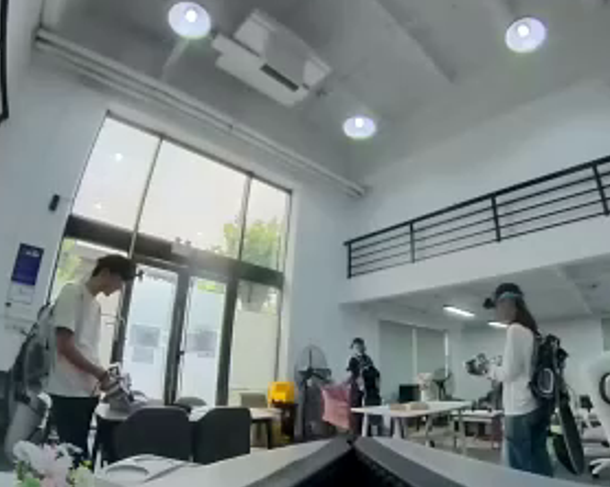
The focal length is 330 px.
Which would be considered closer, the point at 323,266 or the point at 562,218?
the point at 562,218

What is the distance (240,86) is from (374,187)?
315.9 centimetres

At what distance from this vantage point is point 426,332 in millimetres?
7155

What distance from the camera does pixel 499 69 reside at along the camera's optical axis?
476.5 cm

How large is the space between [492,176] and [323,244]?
3247 mm

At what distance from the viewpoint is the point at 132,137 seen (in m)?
4.785

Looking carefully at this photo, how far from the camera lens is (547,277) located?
4.110 metres

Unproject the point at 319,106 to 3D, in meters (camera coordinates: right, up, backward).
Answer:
(0.227, 2.593, -6.076)

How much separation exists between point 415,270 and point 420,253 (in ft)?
1.083

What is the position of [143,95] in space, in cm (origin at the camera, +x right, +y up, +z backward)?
(-240.6, 218.9, -460.0)

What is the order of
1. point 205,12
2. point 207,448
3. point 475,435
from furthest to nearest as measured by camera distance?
point 475,435 > point 205,12 > point 207,448

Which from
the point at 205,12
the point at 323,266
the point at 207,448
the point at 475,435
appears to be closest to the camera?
the point at 207,448

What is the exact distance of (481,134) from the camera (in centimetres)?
505.8

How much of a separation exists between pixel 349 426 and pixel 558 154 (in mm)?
5097

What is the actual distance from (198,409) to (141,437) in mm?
632

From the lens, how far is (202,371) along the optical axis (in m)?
4.570

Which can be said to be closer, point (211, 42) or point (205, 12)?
point (205, 12)

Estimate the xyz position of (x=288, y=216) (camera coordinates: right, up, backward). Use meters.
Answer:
(-0.313, 0.515, -6.235)

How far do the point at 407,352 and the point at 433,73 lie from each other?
5713 mm

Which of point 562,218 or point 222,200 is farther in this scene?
point 222,200

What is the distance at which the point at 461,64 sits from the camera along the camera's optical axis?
16.114 feet

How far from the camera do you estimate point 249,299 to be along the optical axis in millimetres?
5365

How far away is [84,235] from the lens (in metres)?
4.046
